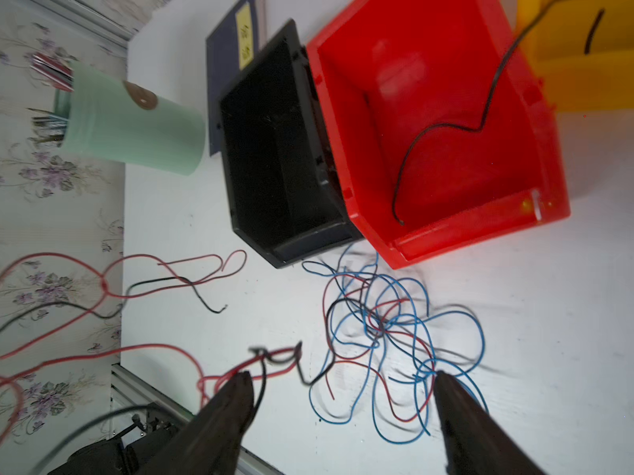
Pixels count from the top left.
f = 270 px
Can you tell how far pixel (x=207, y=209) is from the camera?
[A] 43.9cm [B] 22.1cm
A
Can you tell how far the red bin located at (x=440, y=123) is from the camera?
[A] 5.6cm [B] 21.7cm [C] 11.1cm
B
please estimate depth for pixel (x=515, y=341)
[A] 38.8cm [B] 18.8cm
B
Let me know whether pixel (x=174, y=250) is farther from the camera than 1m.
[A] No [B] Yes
A
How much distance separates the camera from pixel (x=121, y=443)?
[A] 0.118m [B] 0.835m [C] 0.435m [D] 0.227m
C
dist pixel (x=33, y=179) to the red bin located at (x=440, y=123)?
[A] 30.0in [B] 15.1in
A
